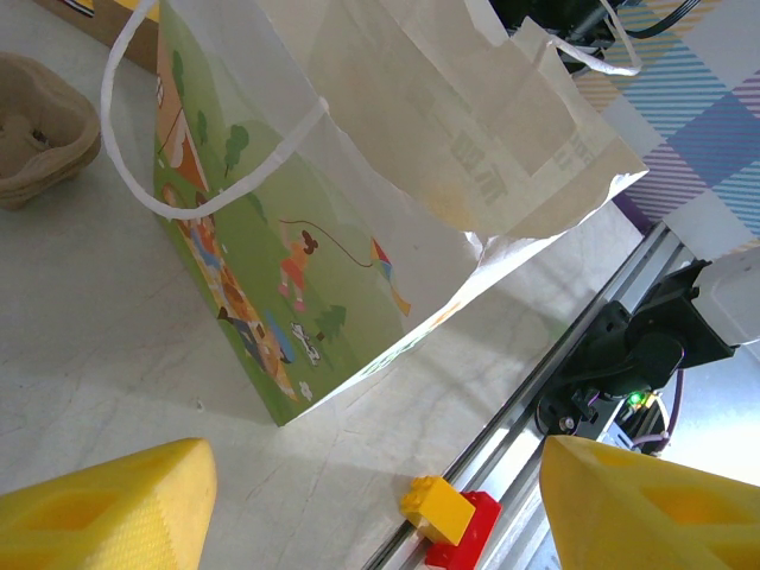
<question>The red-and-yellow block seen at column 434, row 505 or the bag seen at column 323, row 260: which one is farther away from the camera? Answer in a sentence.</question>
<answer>When the red-and-yellow block seen at column 434, row 505 and the bag seen at column 323, row 260 are compared by camera distance, the farther is the red-and-yellow block.</answer>
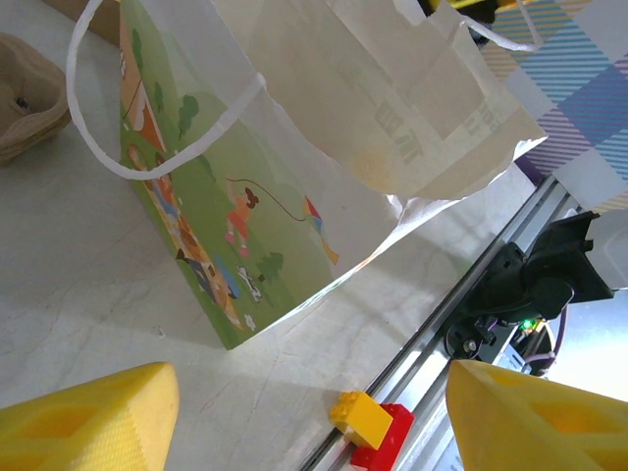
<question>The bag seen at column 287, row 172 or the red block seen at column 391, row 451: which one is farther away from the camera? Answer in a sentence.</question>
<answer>When the bag seen at column 287, row 172 and the red block seen at column 391, row 451 are compared by camera distance, the farther is the red block.</answer>
